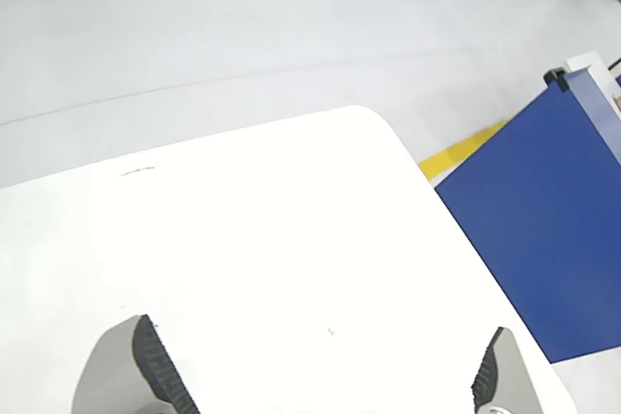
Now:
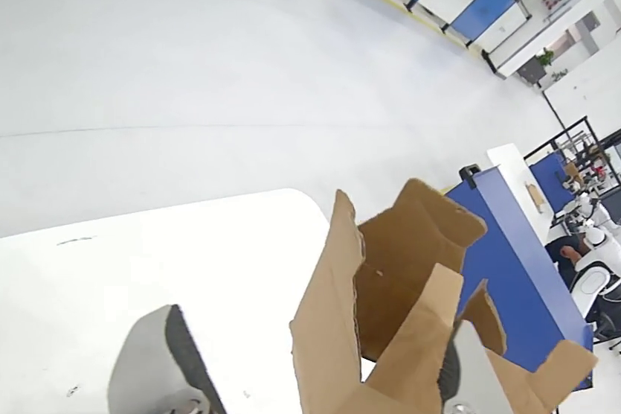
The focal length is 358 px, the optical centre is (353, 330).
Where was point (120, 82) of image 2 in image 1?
[165, 40]
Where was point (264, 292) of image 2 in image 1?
[338, 220]
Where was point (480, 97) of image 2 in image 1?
[548, 8]
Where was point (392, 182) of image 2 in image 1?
[456, 114]
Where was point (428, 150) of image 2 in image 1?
[492, 75]
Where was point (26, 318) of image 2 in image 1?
[92, 254]
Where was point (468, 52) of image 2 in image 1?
out of view
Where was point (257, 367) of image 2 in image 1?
[338, 303]
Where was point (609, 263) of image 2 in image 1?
out of view
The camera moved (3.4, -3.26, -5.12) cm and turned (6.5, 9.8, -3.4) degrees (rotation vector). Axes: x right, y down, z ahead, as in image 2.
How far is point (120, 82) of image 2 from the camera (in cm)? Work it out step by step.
Same point in image 1: (165, 40)
Lens distortion: too large to triangulate
Estimated depth ≈ 124.2 cm
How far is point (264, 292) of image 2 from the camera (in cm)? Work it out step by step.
Same point in image 1: (338, 220)
Lens distortion: small
With the camera's turn undone = (338, 220) rotated by (-6.5, -9.8, 3.4) degrees = (282, 259)
Disparity in y = 259 − 292 = -33 px
Pixels from centre = 259 − 330 = -71 px
Depth = (focal length × move down − pixels from centre × move ahead) / disparity = (358 × (-3.26) − (-71) × (-5.12)) / (-33) = (-1167.08 − 363.52) / (-33) = -1530.6 / (-33) = 46.4 cm
